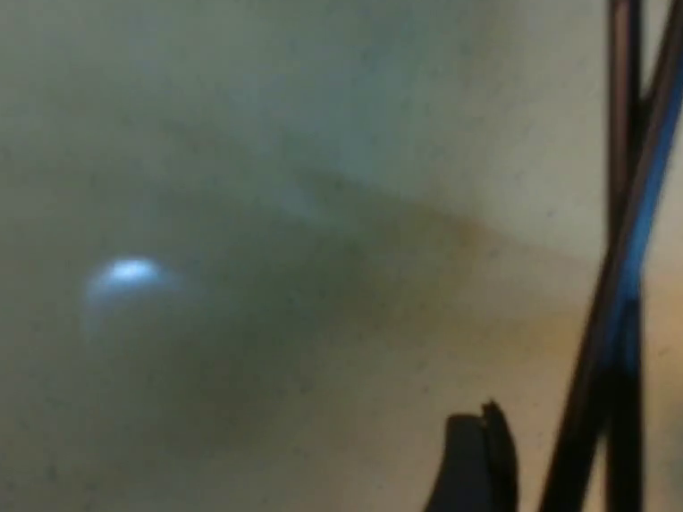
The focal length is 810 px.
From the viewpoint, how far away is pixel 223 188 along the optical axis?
15.5cm

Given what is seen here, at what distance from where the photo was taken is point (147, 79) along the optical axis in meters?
0.147

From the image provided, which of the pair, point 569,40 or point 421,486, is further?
point 421,486

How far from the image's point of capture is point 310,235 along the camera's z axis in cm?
15.8

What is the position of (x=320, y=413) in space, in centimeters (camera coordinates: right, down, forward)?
(-0.4, 3.3, 16.9)

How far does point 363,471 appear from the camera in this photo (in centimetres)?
17.2

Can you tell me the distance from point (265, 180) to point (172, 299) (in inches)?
1.17

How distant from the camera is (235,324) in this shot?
6.41 inches

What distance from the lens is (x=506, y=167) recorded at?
0.499 feet

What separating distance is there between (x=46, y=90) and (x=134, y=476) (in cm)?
7.8

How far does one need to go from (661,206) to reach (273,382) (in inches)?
3.40

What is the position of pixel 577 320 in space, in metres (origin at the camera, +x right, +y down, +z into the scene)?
(0.049, 0.013, 0.164)

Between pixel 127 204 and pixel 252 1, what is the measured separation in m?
0.044

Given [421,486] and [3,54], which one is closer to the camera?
[3,54]

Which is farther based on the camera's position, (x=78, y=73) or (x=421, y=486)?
(x=421, y=486)

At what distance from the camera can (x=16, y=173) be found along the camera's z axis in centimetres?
15.2

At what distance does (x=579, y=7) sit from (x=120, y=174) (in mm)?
88

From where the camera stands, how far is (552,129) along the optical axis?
0.149 m

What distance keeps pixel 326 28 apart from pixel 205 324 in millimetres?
62

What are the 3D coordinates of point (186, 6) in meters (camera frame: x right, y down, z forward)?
(-0.026, -0.043, 0.142)

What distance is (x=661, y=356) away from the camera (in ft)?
0.563
